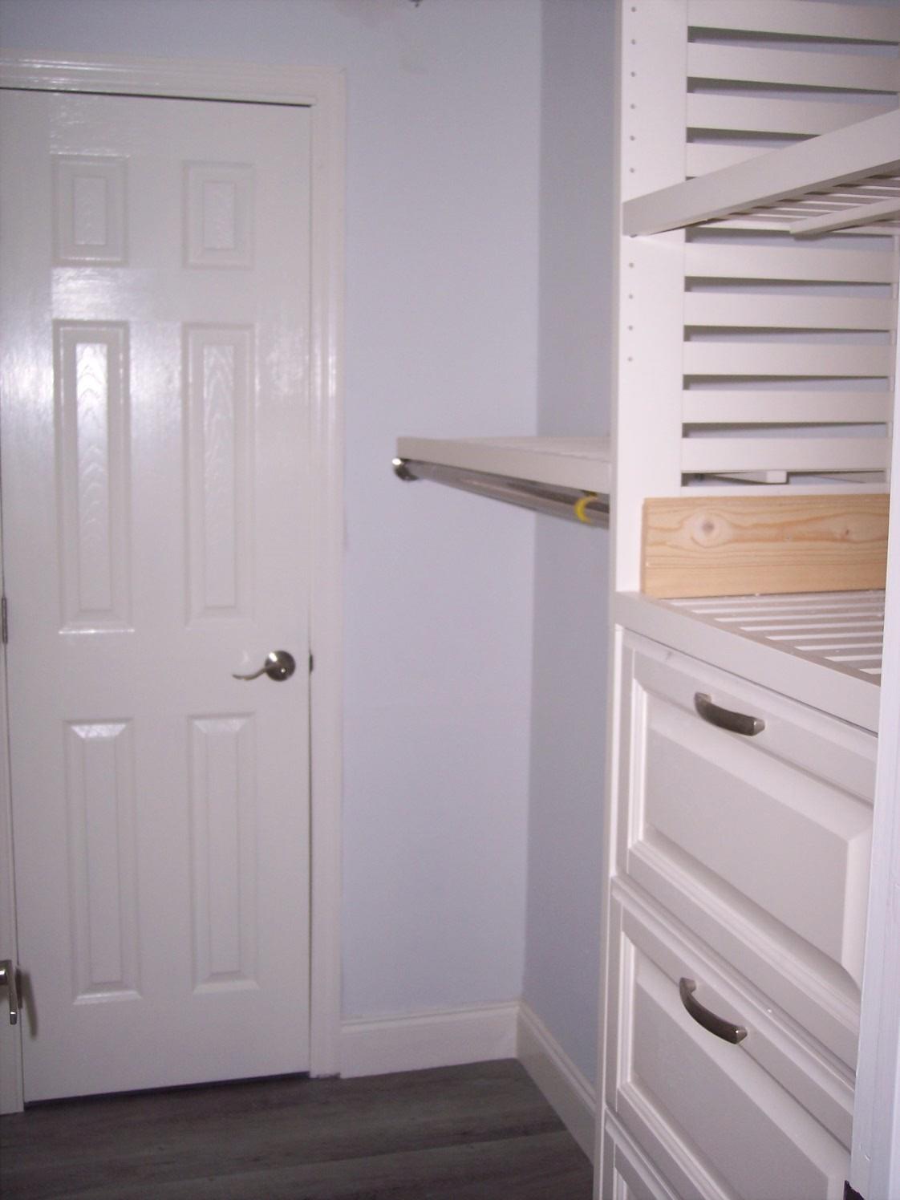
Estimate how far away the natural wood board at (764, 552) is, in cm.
150.9
